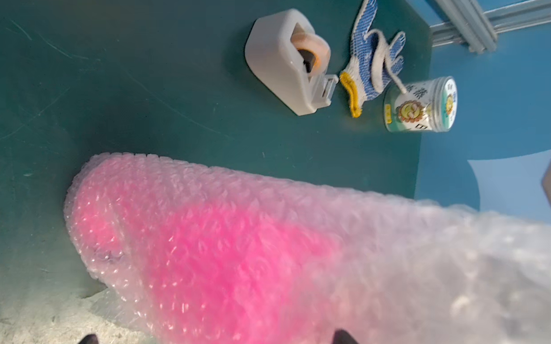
**Which is farther from the spot the photo was taken from, the spot at pixel column 144, row 338 or the spot at pixel column 25, row 182?
1. the spot at pixel column 25, row 182
2. the spot at pixel column 144, row 338**
2

**Camera distance of the spot at pixel column 177, row 96?
1. 6.8 inches
2. 10.2 inches**
2

**For the log: distance between the spot at pixel column 25, row 182 and the spot at pixel column 170, row 235?
1. 5.1 inches
2. 2.8 inches
3. 9.2 inches
4. 16.7 inches**
1

